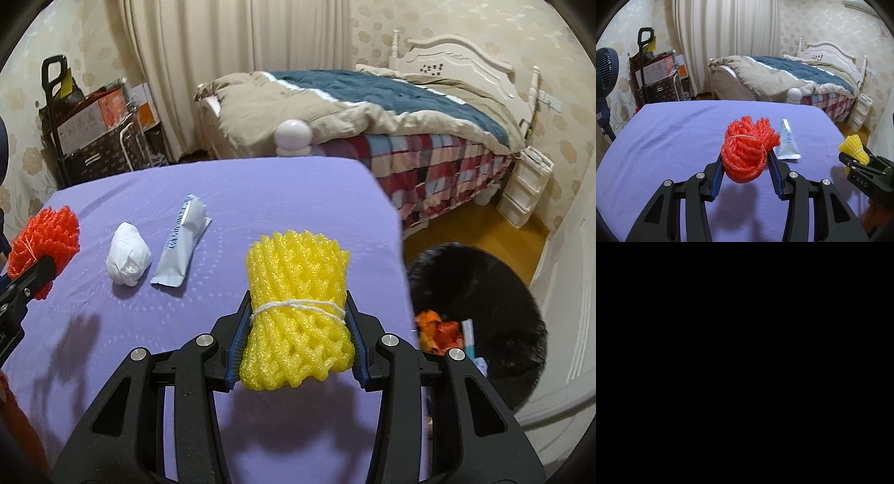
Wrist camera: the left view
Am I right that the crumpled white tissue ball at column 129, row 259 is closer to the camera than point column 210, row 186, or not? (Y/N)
Y.
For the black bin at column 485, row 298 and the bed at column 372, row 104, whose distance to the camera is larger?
The bed.
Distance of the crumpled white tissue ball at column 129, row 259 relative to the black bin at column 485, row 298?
19.1 inches.
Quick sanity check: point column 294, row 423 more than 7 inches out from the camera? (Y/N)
N.
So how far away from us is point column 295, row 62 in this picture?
64.9 inches.
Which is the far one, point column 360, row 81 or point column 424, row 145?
Point column 360, row 81.
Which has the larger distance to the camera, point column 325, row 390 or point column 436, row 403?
Point column 325, row 390.
